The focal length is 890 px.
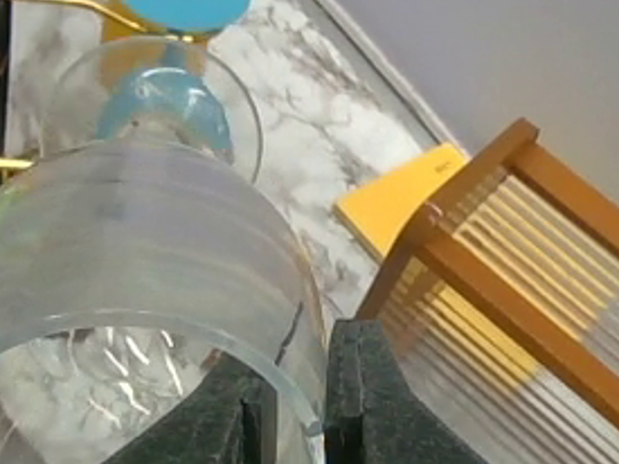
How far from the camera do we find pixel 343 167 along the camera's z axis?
80.7 cm

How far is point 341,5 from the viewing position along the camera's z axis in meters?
0.942

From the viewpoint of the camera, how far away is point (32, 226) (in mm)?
149

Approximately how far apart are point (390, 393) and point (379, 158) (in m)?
0.726

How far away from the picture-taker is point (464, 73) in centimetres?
83.1

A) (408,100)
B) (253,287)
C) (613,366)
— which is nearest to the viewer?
(253,287)

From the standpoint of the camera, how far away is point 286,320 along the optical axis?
143 millimetres

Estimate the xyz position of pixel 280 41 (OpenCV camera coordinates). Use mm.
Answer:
(-29, -190, 887)

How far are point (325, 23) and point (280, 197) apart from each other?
0.247 metres

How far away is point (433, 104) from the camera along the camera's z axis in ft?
2.893

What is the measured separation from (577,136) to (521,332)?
1.370ft

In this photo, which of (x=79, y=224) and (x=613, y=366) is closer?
(x=79, y=224)

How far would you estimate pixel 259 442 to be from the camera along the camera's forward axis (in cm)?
11.4

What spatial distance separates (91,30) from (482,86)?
36.8 cm

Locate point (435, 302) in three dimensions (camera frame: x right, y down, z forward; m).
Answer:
(0.063, 0.035, 0.437)

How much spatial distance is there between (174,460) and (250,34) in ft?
2.706

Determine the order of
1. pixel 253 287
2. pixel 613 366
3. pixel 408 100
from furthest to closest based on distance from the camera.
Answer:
pixel 408 100, pixel 613 366, pixel 253 287

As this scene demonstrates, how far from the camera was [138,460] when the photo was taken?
88 mm

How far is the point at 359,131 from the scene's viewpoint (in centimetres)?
84.0

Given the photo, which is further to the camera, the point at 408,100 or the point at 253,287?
the point at 408,100

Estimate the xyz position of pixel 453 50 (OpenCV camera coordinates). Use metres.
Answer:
(0.136, -0.171, 0.832)

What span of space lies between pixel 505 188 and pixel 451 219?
0.160 ft
